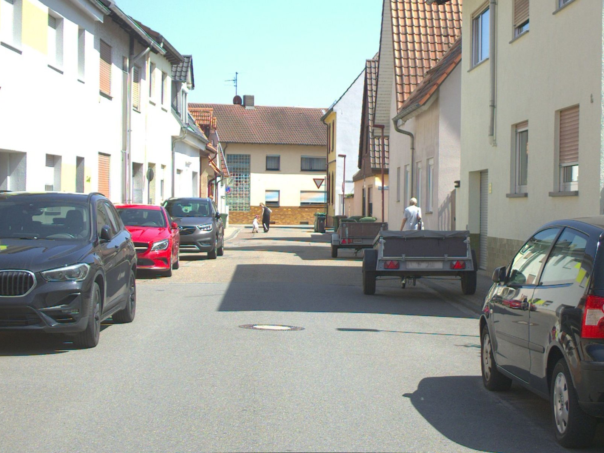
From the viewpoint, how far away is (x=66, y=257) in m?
12.9

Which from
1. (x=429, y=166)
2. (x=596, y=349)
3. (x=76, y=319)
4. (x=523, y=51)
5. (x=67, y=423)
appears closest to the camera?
(x=596, y=349)

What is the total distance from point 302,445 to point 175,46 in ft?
111

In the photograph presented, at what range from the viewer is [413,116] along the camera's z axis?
123 feet

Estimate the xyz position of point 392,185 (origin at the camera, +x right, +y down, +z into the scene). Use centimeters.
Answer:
(377, -171, 5369)

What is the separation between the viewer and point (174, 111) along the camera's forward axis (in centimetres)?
4456

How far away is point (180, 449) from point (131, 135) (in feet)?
94.4

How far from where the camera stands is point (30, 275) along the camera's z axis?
12510 mm

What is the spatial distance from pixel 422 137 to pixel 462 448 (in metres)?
32.1

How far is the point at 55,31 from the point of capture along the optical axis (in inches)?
1010

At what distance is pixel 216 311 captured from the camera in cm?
1774

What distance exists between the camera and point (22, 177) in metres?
24.4

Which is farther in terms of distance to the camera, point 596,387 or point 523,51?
point 523,51

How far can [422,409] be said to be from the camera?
969 centimetres

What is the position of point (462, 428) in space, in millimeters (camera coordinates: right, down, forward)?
(1111, 1385, 8948)

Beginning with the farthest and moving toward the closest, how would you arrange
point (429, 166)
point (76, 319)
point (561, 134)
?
point (429, 166)
point (561, 134)
point (76, 319)

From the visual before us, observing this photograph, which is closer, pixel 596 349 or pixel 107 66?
pixel 596 349

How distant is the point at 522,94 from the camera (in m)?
23.8

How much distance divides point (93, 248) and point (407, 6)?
2902 centimetres

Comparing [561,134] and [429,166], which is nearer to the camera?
[561,134]

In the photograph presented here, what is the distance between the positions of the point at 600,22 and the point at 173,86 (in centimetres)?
2751

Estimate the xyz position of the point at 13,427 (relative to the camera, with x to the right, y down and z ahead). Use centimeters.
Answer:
(-196, 135, 879)

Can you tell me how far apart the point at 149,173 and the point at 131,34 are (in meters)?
5.80
